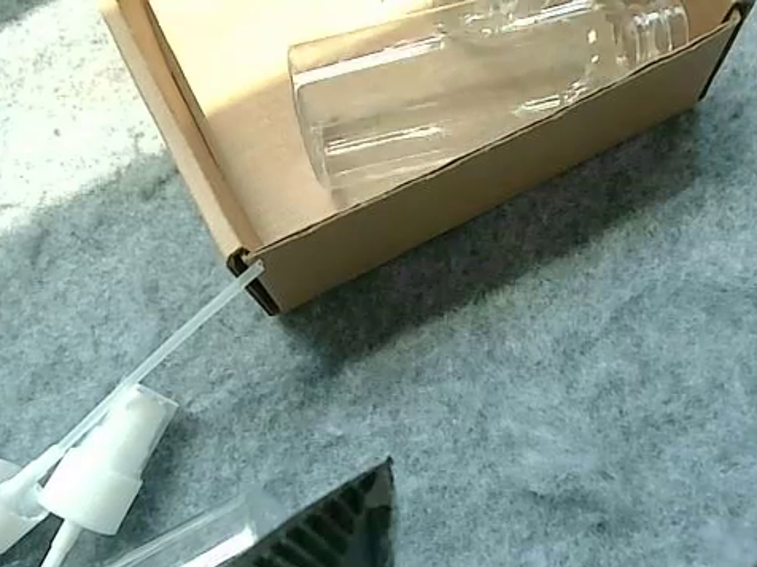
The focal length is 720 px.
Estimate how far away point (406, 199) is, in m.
0.19
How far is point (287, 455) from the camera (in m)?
0.21
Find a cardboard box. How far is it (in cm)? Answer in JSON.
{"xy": [207, 62], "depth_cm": 24.5}
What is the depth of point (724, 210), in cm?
21.4
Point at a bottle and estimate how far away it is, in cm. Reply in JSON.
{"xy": [398, 96], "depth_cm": 23.5}
